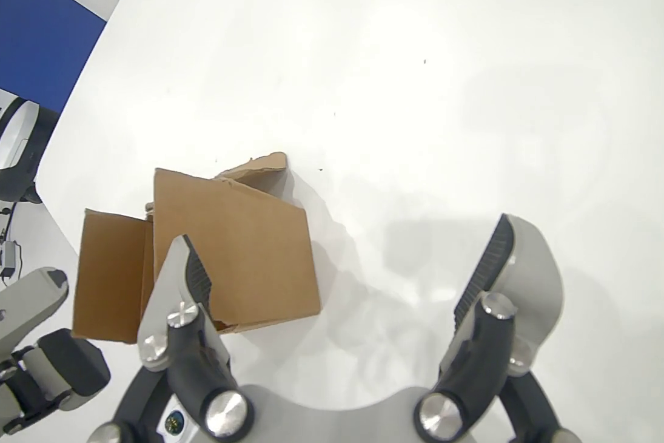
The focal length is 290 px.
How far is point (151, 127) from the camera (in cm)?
34.9
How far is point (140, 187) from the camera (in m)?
0.33
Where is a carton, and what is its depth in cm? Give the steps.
Location: (250, 239)
Opposite edges: (78, 266), (308, 234)
Size in the image = √((308 - 78)² + (266 - 234)²) = 232 px
Physical size ≈ 14.9 cm
Distance = focal length · physical size / size in the image = 290 · 14.9 / 232 = 18.6 cm
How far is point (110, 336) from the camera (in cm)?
16.7
